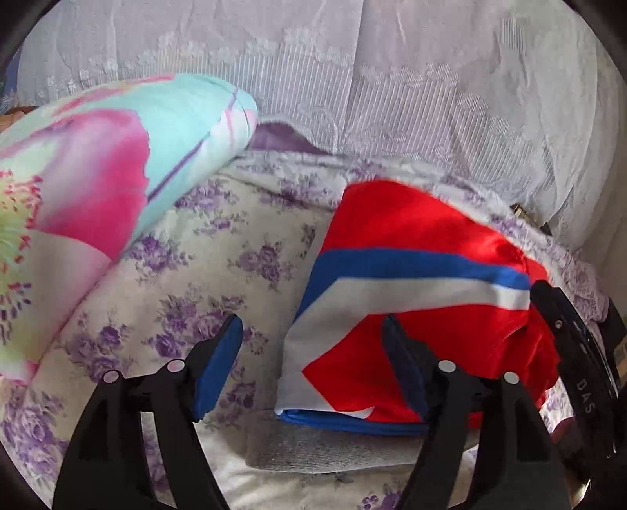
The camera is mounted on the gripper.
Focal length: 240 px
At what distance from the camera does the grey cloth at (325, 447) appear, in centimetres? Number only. 8.9
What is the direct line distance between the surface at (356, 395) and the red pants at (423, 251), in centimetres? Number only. 9.4
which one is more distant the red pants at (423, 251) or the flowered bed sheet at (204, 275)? flowered bed sheet
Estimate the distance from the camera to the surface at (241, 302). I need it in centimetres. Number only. 17.4
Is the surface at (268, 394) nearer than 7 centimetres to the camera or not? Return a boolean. False
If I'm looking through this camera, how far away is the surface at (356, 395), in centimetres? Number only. 8.7
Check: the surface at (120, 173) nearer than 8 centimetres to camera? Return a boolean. False
